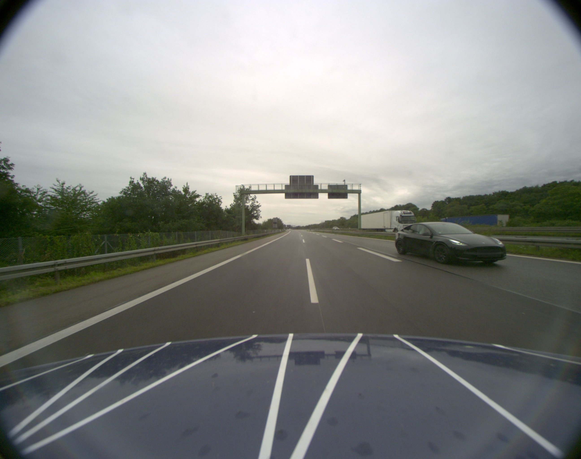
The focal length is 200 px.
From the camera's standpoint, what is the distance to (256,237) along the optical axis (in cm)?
3373

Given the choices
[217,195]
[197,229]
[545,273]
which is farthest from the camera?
[217,195]

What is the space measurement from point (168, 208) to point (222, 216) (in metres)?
10.9

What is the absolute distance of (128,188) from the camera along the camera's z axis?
24.6 meters

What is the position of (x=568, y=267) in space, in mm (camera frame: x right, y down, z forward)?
(9378, 1221, 6908)

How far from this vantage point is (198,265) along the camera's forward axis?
997cm

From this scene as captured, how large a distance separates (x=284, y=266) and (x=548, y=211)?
2999 inches

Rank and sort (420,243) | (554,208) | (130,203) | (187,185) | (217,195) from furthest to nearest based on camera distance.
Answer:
(554,208)
(217,195)
(187,185)
(130,203)
(420,243)

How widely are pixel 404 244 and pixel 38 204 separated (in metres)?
19.1

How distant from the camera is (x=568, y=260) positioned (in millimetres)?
7671

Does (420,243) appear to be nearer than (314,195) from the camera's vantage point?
Yes

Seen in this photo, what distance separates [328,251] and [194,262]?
8.12 m

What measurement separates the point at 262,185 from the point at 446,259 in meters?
28.1

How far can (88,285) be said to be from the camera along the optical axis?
6447mm

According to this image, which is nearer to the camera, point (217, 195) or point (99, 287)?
point (99, 287)

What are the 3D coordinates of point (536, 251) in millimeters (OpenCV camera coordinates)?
(10977, 869, 9151)

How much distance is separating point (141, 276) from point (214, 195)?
32.4m

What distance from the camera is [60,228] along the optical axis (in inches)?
990

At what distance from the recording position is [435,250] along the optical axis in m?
9.03

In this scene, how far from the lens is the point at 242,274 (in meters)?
7.62

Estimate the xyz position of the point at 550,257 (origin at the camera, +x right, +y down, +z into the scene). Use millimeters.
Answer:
(10531, 1042, 8303)

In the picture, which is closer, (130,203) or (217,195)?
(130,203)

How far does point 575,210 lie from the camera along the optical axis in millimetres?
47395
